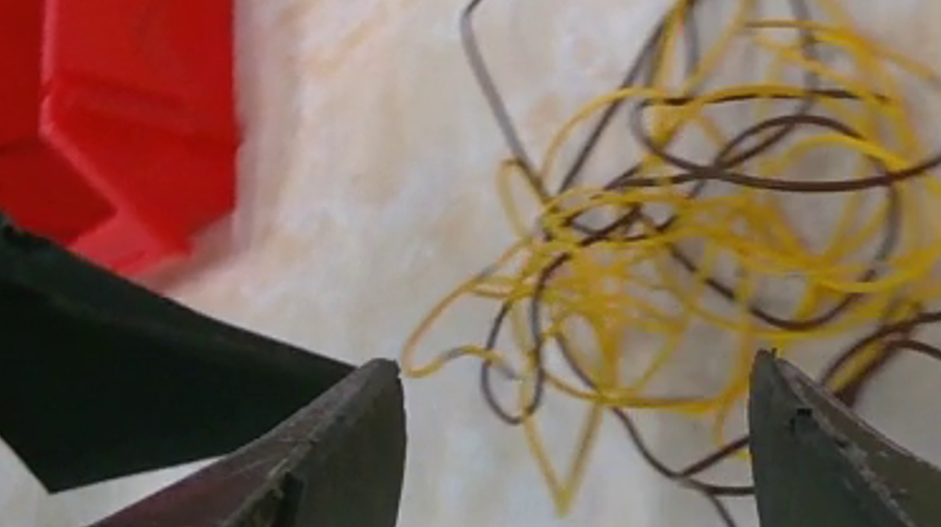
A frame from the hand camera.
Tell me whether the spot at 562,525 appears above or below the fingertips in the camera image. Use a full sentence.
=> The spot at 562,525 appears below the fingertips in the camera image.
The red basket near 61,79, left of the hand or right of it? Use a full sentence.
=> In the photo, the red basket near 61,79 is found to the left of the gripper.
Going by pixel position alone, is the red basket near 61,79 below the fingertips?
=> No.
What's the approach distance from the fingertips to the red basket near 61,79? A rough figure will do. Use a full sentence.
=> Counting only the direction the gripper points, the red basket near 61,79 is ahead of the jaw tips by 0.20 meters.
